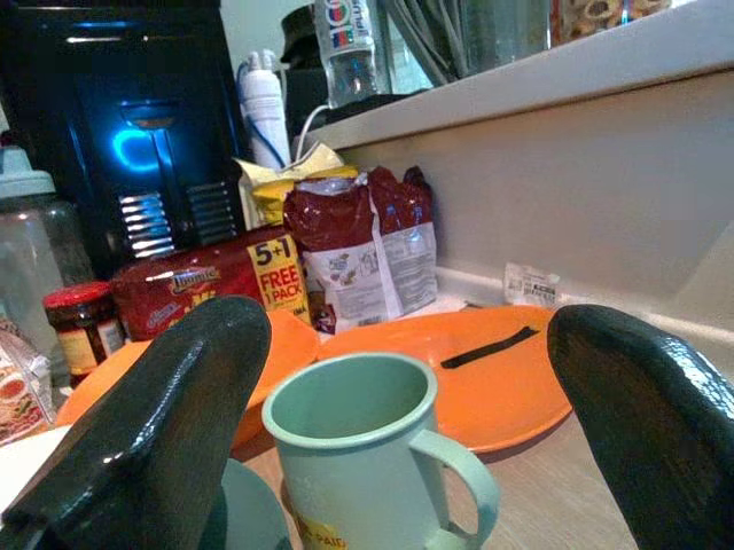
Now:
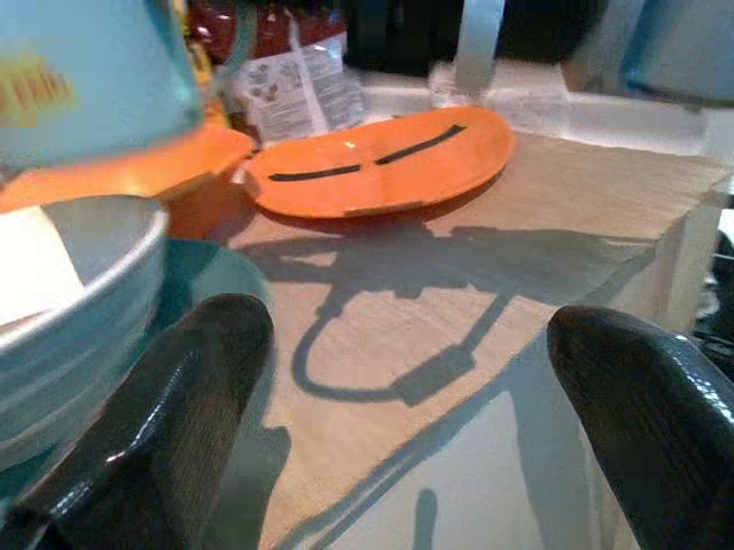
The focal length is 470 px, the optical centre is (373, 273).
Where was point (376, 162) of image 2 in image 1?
[443, 363]
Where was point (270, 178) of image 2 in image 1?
hidden
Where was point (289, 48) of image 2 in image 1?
[371, 238]
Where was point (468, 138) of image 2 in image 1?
[540, 346]
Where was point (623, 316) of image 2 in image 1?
on the gripper
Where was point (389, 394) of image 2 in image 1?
out of view
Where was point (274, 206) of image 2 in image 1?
hidden
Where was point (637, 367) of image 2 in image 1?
on the gripper
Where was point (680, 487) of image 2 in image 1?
on the gripper
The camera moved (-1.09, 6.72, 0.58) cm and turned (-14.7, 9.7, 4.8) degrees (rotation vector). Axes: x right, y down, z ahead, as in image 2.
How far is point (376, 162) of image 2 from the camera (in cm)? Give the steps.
Same point in image 1: (443, 363)
Lens distortion: small
Without the rotation = (443, 363) rotated by (14.7, -9.7, -4.8) degrees = (364, 238)
Disparity in y = 238 - 162 = 76 px
Pixels from centre = 238 - 273 = -35 px
Depth = (focal length * move down - pixels from centre * move ahead) / disparity = (470 * 6.72 - (-35) * 0.58) / 76 = (3158.4 - (-20.3)) / 76 = 3178.7 / 76 = 41.8 cm
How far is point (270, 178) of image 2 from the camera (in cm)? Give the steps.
Same point in image 1: hidden, so can't triangulate
Estimated depth: about 41.2 cm
